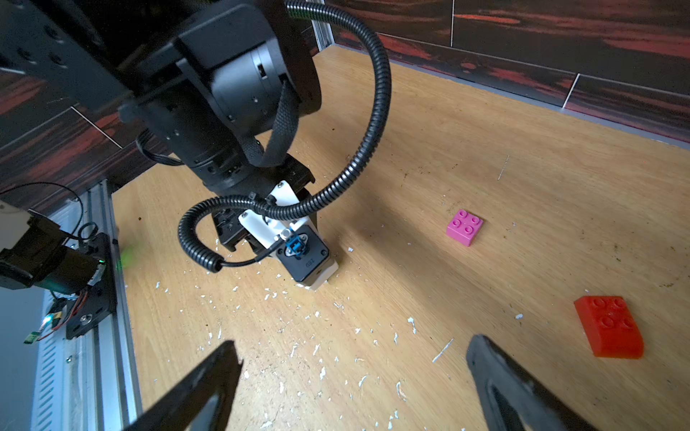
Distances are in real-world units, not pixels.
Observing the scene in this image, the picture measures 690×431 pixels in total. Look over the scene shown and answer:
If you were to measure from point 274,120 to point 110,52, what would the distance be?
9.0 cm

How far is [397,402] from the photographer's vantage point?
0.24 metres

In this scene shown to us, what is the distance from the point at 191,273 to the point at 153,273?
8.0cm

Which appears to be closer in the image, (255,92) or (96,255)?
(255,92)

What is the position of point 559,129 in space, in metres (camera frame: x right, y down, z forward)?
(0.328, -0.121, 0.373)

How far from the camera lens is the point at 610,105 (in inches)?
14.29

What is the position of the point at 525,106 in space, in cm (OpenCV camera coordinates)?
(30.6, -17.1, 41.6)

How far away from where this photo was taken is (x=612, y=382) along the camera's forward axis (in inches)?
8.33

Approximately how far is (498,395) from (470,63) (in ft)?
1.83

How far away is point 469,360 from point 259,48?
0.18 m

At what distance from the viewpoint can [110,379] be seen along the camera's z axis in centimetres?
32.7

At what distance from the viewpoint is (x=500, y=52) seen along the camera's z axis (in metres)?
0.43

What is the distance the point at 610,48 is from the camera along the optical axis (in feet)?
1.07

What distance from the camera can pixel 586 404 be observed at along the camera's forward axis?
208mm

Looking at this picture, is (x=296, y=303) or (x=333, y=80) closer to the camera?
(x=296, y=303)

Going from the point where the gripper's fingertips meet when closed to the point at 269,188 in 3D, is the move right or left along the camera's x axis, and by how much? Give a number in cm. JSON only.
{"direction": "left", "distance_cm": 6.9}

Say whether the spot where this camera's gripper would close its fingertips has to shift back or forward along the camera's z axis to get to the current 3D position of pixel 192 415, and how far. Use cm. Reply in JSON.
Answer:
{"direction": "back", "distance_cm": 2.0}

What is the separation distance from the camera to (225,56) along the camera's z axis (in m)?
0.14

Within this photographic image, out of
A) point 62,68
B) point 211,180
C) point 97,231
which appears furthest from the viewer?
point 97,231

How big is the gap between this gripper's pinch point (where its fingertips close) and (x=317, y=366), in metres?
0.21

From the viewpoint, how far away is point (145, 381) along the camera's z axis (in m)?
0.31

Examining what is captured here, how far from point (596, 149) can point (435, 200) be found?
0.23 meters

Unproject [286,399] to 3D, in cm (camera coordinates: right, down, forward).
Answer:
(-6.7, 19.0, 26.4)

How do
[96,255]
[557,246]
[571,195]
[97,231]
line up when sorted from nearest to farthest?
[557,246] < [571,195] < [96,255] < [97,231]

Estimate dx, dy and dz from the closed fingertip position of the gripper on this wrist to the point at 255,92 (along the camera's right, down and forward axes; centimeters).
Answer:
(-5.7, -11.9, 5.2)

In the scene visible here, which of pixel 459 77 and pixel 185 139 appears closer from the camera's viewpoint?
pixel 185 139

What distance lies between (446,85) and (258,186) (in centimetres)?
46.4
